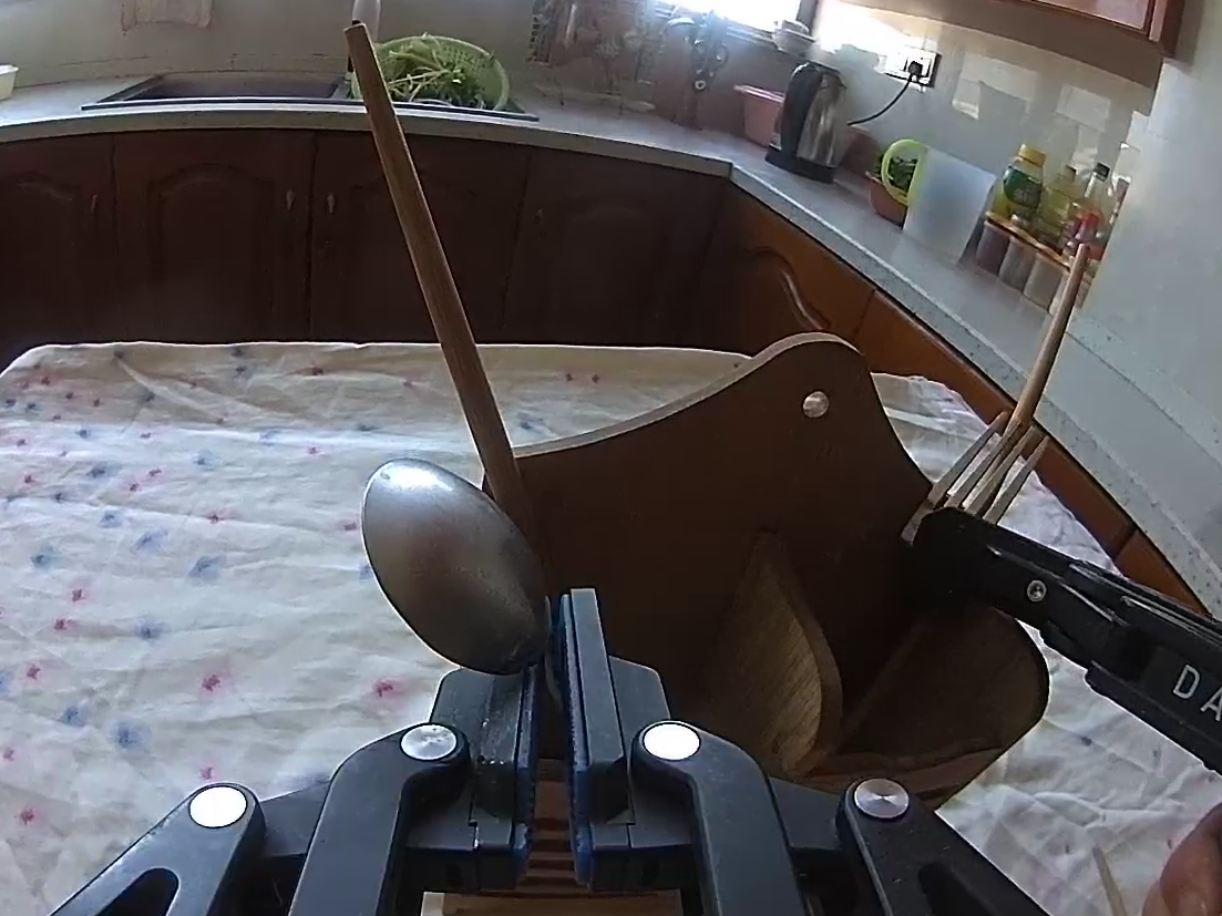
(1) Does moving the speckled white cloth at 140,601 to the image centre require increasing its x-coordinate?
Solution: yes
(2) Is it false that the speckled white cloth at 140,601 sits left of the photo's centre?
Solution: no
